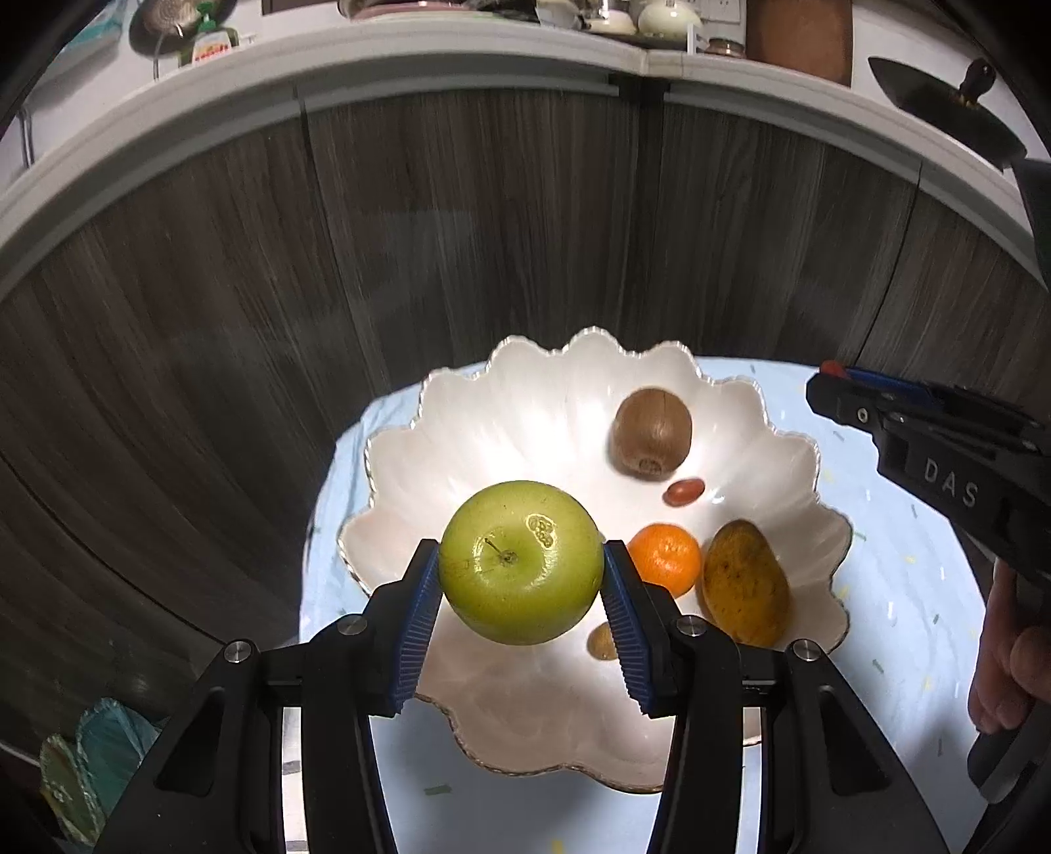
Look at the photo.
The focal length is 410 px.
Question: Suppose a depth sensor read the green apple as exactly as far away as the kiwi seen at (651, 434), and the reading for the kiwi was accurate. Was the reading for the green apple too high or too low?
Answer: too high

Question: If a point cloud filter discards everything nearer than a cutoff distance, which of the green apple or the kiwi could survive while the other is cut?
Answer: the kiwi

